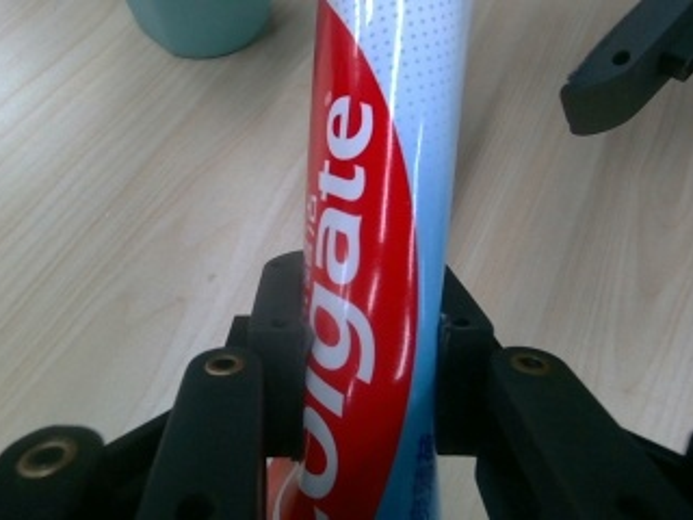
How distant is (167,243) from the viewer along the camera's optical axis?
0.636 feet

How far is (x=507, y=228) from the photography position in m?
0.21

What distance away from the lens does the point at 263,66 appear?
239 millimetres

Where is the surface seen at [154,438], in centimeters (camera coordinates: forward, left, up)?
(6.7, 2.8, -2.6)

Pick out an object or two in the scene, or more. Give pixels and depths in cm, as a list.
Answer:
- toothpaste tube [377, 217]: 7.4 cm

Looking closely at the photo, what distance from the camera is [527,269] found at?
0.21 m

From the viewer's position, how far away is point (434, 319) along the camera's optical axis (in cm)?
7.7

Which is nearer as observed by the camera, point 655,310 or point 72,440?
point 72,440

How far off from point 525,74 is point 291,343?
0.769 feet

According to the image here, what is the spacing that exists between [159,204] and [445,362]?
16.2cm

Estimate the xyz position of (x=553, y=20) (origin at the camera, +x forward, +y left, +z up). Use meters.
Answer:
(0.276, -0.117, 0.136)

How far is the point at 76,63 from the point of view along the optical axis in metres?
0.23

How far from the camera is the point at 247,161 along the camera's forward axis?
21.4 centimetres

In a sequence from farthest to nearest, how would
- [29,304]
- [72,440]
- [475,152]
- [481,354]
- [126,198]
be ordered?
1. [475,152]
2. [126,198]
3. [29,304]
4. [481,354]
5. [72,440]

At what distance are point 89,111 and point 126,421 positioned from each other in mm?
148

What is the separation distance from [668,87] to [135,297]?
0.935 ft

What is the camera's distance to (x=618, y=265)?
21.1 cm

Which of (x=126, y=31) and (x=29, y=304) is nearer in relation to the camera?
(x=29, y=304)
